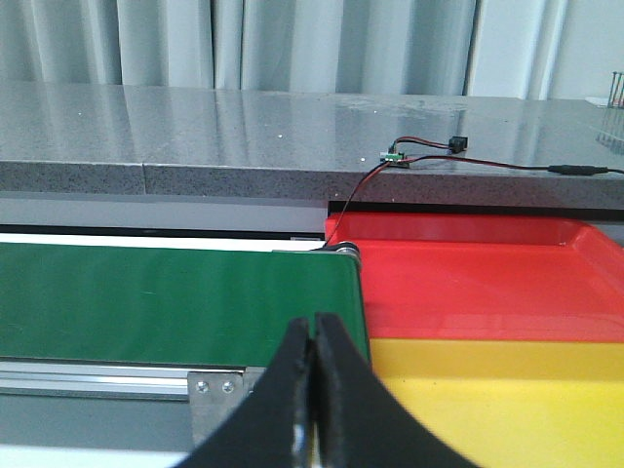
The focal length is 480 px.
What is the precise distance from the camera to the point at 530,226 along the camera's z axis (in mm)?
590

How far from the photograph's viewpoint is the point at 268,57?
1.20 meters

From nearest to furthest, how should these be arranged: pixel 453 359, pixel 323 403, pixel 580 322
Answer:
pixel 323 403 < pixel 453 359 < pixel 580 322

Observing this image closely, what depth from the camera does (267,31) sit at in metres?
1.18

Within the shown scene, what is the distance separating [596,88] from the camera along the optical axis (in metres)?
1.16

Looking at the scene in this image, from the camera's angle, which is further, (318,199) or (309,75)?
(309,75)

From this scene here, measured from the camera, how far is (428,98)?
1.10 metres

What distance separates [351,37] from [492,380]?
1003mm

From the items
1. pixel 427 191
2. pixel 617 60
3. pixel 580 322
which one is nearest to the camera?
pixel 580 322

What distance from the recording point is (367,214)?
0.59 metres

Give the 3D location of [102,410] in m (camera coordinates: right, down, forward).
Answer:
(-0.129, 0.117, 0.302)

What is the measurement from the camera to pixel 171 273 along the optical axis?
0.39 meters

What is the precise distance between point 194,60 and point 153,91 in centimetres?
14.0

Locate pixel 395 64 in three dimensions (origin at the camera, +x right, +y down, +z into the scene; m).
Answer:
(0.214, -0.391, 1.196)

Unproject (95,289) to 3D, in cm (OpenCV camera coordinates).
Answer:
(-16.0, 5.0, 36.1)

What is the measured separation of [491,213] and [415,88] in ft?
2.35

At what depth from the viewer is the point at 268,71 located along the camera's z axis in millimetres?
1217

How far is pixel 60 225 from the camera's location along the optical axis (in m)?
0.61

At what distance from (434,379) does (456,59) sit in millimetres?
987

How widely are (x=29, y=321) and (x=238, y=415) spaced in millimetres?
308

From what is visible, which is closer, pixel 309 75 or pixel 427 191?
pixel 427 191

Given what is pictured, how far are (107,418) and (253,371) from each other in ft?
0.34

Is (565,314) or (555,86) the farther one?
(555,86)
